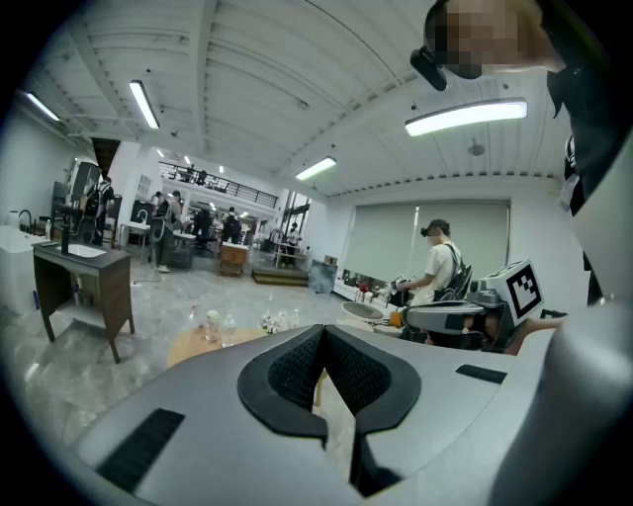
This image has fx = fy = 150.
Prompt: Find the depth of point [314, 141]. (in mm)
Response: around 2133mm

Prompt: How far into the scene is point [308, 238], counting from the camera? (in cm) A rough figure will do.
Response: around 526cm

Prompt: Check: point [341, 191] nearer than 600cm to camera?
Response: yes

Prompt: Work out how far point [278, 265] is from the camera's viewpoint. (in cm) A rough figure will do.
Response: around 466cm

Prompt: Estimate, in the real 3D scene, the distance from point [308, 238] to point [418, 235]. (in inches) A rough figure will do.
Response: around 139in

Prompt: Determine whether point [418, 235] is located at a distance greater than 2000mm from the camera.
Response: yes

